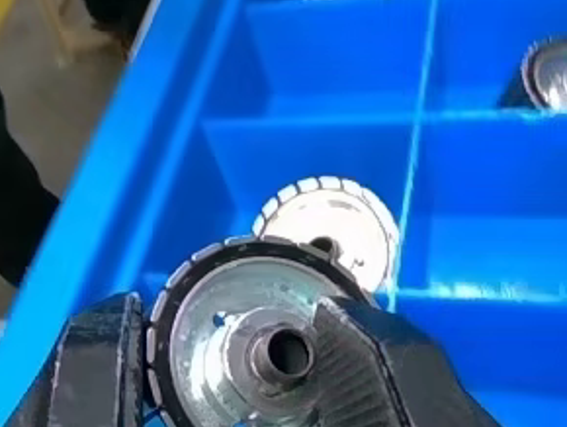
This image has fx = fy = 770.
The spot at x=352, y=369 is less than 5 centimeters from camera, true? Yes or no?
no
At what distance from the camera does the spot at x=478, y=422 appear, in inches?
Maybe 2.9 inches.
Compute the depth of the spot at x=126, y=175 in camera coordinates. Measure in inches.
6.9 inches from the camera.
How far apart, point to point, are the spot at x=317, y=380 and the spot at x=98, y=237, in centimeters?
7.5 centimeters
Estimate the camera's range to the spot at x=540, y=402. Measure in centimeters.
Maybe 18.1 centimeters.
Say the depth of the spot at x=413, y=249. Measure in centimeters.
Estimated at 19.1 centimeters.
